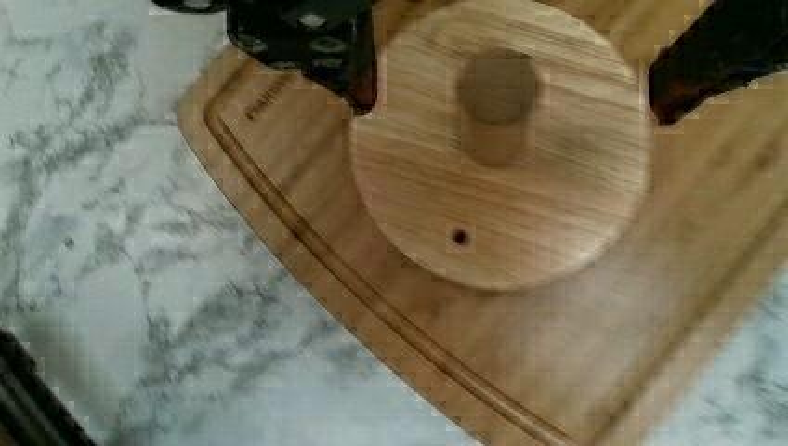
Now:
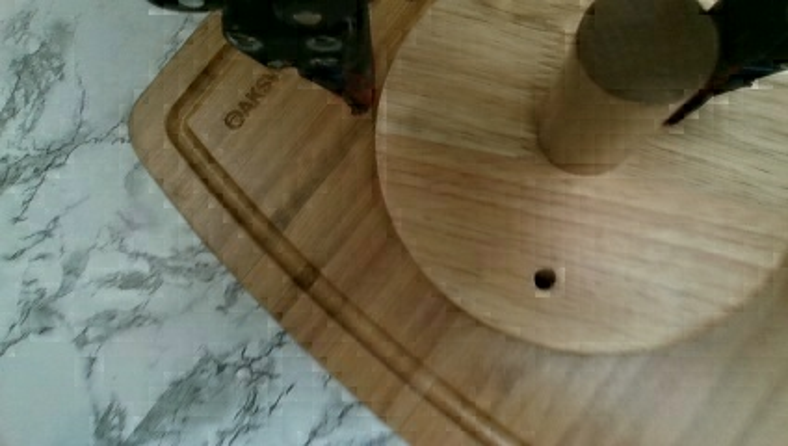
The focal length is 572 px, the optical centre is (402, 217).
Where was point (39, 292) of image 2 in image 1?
[109, 233]
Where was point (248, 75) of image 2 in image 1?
[264, 81]
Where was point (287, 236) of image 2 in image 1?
[287, 200]
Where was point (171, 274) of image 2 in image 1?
[205, 223]
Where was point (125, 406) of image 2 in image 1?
[170, 317]
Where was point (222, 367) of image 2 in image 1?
[239, 292]
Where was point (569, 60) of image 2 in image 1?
[459, 97]
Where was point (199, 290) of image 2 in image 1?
[225, 237]
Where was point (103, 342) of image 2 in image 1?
[155, 272]
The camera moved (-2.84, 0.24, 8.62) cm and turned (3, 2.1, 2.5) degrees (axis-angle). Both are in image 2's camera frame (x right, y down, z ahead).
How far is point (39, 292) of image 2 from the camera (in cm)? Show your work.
Same point in image 1: (109, 233)
Lens distortion: small
Corrected for the turn = (109, 233) rotated by (-3, -2.1, -2.5) degrees = (83, 277)
Shift in x = 83 − 39 = 44 px
Pixels from centre = 83 − 402 = -319 px
Depth = (focal length × move right − pixels from centre × move ahead) / shift = (572 × (-2.84) − (-319) × 8.62) / 44 = (-1624.48 − (-2749.78)) / 44 = 1125.3 / 44 = 25.6 cm
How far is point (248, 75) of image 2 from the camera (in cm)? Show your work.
Same point in image 1: (264, 81)
Lens distortion: small
Corrected for the turn = (264, 81) rotated by (-3, -2.1, -2.5) degrees = (238, 118)
Shift in y = 118 − 75 = 43 px
Pixels from centre = 118 − 217 = -99 px
Depth = (focal length × move down − pixels from centre × move ahead) / shift = (572 × 0.24 − (-99) × 8.62) / 43 = (137.28 − (-853.38)) / 43 = 990.66 / 43 = 23.0 cm
